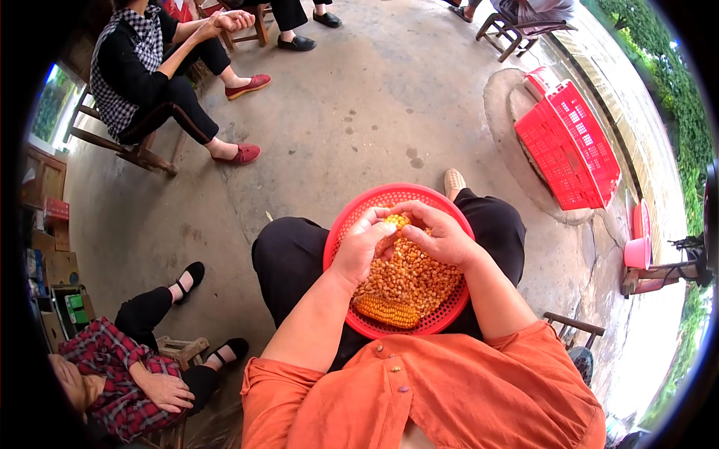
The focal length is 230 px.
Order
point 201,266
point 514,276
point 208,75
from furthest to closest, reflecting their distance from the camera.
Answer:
1. point 208,75
2. point 201,266
3. point 514,276

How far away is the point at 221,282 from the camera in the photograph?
774mm

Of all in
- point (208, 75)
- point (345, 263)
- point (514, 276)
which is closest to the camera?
point (345, 263)

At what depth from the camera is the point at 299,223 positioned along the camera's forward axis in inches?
16.28

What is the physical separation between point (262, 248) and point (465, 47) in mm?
1626

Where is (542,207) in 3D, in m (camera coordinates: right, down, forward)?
(0.909, -0.057, 0.987)

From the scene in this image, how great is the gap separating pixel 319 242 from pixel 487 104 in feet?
3.831

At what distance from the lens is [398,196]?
0.459m

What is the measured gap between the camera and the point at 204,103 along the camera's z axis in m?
0.859

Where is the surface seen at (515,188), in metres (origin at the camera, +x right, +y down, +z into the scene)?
(0.705, -0.145, 0.973)

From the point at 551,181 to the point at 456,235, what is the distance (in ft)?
3.343

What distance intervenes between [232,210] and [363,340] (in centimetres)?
74.1

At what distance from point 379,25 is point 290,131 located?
0.944 m

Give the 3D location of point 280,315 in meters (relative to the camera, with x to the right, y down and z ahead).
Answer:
(-0.166, 0.176, 0.366)

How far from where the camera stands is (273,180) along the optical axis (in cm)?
84.6

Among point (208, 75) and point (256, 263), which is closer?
point (256, 263)

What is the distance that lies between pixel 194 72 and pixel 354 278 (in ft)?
4.392

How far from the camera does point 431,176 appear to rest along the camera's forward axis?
920 millimetres

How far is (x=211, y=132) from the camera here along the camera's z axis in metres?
0.634

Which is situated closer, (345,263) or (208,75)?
(345,263)

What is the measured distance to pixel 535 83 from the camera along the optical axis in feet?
3.130

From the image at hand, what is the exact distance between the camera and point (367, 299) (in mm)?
424

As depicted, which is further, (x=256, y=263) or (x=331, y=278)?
(x=256, y=263)
